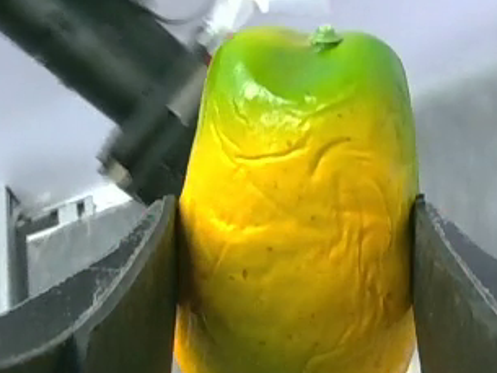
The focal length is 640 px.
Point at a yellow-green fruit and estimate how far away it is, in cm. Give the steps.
Pixel: (295, 346)
Edge pixels: (182, 232), (410, 240)
Apparent span = sqrt((410 - 182)**2 + (240 - 232)**2) = 228 px
Actual span ~ 4.7 cm
Depth = focal length * actual span / apparent span = 640 * 4.7 / 228 = 13.2 cm
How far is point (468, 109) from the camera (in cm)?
73.5
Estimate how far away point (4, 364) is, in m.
0.06
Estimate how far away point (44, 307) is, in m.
0.09
